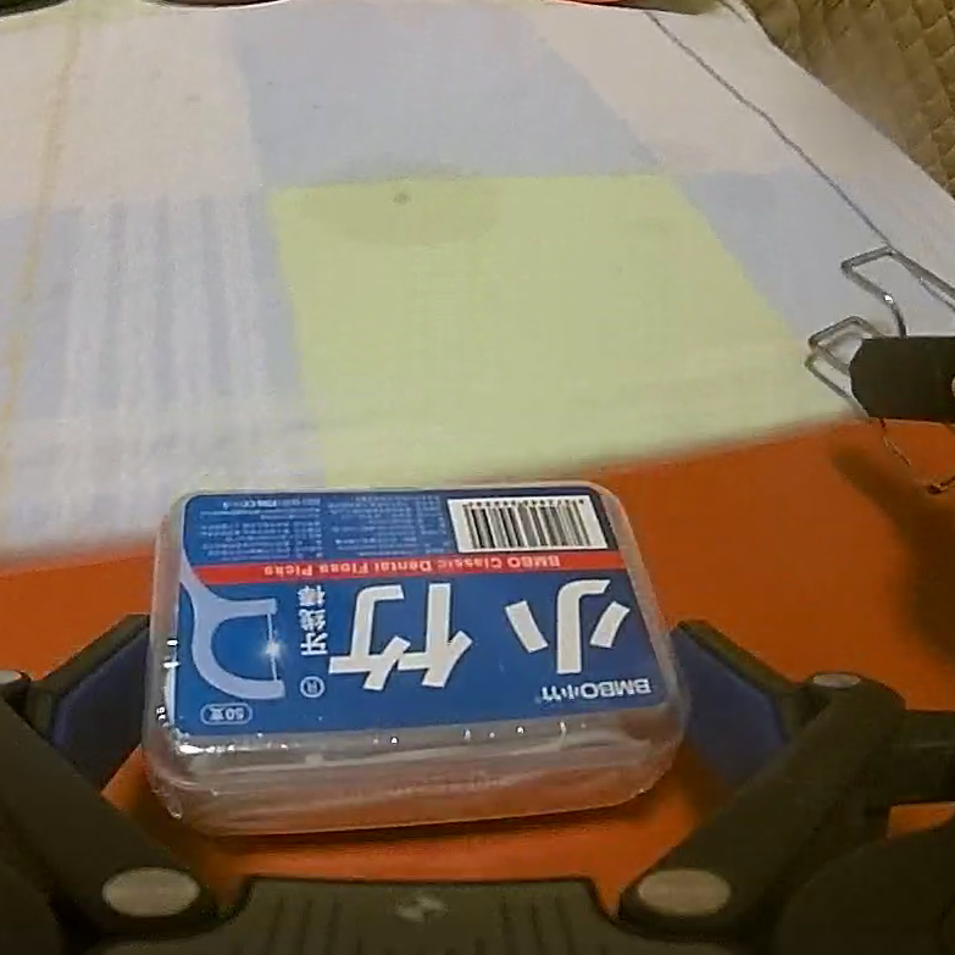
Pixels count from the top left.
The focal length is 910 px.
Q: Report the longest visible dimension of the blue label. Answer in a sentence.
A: Taking its longest dimension, the blue label measures about 7.2cm.
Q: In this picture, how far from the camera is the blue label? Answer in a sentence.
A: From the viewpoint of this photo, the blue label is 13.6cm away.
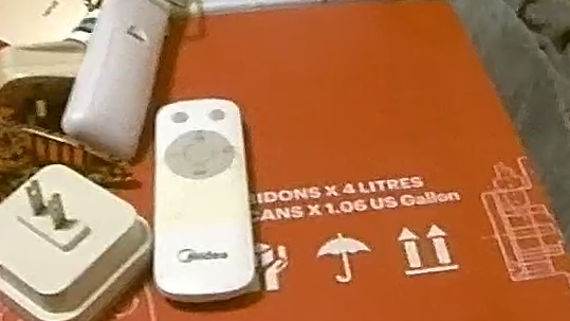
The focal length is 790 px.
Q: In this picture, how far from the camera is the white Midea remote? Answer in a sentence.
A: From the viewpoint of this photo, the white Midea remote is 34.5cm away.
